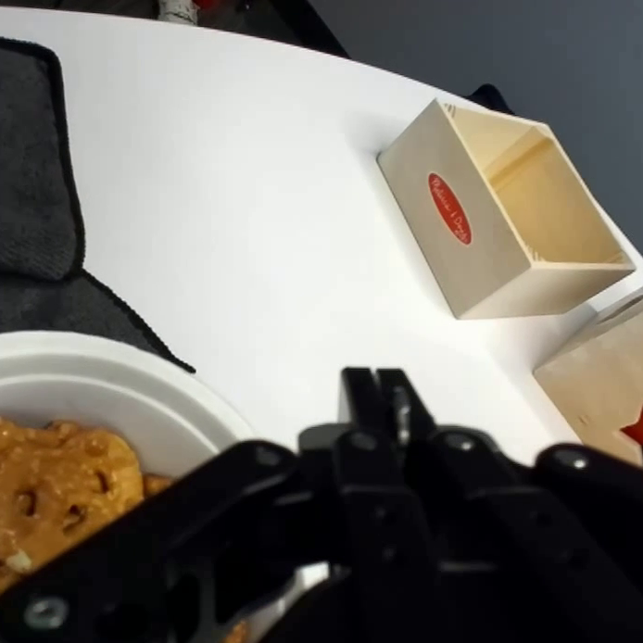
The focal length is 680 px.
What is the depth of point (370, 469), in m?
0.117
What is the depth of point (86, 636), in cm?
8.3
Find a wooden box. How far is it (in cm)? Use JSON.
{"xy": [514, 237], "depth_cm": 39.6}
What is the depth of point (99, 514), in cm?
20.7
